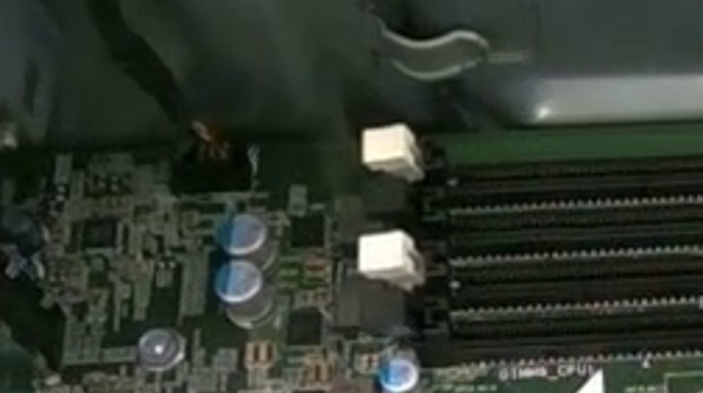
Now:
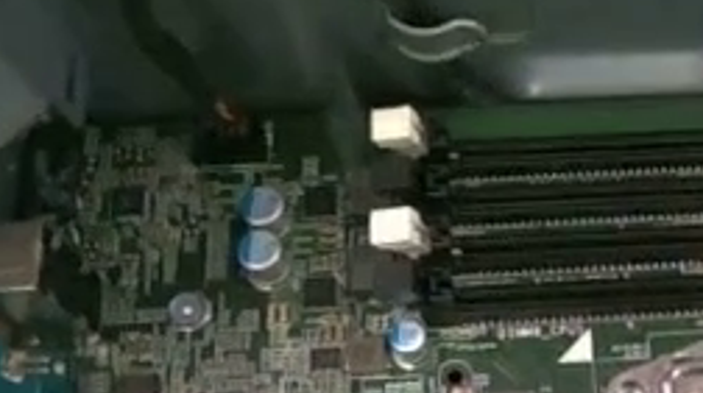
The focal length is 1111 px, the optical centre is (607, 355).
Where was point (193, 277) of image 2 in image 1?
[167, 313]
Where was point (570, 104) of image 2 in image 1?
[580, 129]
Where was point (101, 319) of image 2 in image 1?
[63, 357]
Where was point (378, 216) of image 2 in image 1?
[367, 241]
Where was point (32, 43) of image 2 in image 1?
out of view
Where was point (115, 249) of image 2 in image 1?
[83, 283]
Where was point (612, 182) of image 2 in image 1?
[625, 210]
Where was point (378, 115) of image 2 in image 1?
[370, 135]
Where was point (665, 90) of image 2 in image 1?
[681, 115]
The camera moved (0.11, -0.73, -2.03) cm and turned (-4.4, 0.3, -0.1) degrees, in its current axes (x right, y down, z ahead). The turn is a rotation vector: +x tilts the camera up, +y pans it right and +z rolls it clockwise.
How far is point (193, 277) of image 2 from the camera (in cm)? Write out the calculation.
Same point in image 1: (167, 313)
Lens distortion: small
With the camera's turn undone = (167, 313) rotated by (4.4, -0.3, 0.1) degrees = (158, 226)
Parallax in y = 226 - 277 = -51 px
Pixels from centre = 226 - 355 = -129 px
Depth = (focal length * move down - pixels from centre * move ahead) / parallax = (1111 * (-0.73) - (-129) * (-2.03)) / (-51) = (-811.03 - 261.87) / (-51) = -1072.9 / (-51) = 21.0 cm
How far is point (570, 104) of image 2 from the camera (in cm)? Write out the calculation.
Same point in image 1: (580, 129)
Lens distortion: small
With the camera's turn undone = (580, 129) rotated by (4.4, -0.3, 0.1) degrees = (574, 38)
Parallax in y = 38 - 104 = -66 px
Pixels from centre = 38 - 355 = -317 px
Depth = (focal length * move down - pixels from centre * move ahead) / parallax = (1111 * (-0.73) - (-317) * (-2.03)) / (-66) = (-811.03 - 643.51) / (-66) = -1454.54 / (-66) = 22.0 cm
